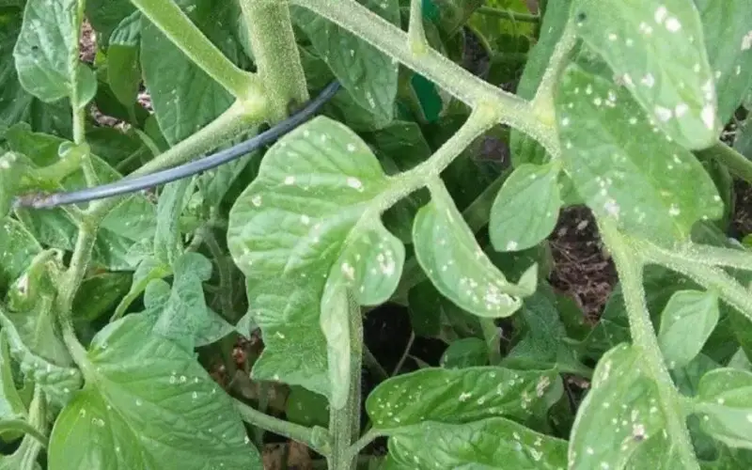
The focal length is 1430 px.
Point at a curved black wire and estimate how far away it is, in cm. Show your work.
Location: (184, 167)
Edge pixels: (15, 204), (339, 86)
Span in pixels = √((339 − 15)² + (204 − 86)²) = 345 px
Real span ≈ 10.3 cm
Depth = focal length × real span / span in pixels = 1430 × 10.3 / 345 = 42.7 cm
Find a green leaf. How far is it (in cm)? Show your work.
Location: (310, 242)
Edge pixels: (289, 382), (329, 120)
Span in pixels = √((329 − 289)² + (382 − 120)²) = 265 px
Real span ≈ 6.7 cm
Depth = focal length × real span / span in pixels = 1430 × 6.7 / 265 = 36.2 cm
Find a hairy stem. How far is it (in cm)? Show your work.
Location: (195, 145)
Edge pixels: (88, 212), (263, 103)
Span in pixels = √((263 − 88)² + (212 − 103)²) = 206 px
Real span ≈ 6.3 cm
Depth = focal length × real span / span in pixels = 1430 × 6.3 / 206 = 43.7 cm
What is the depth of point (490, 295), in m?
0.347
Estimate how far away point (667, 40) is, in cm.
31.8
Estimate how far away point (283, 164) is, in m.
0.363
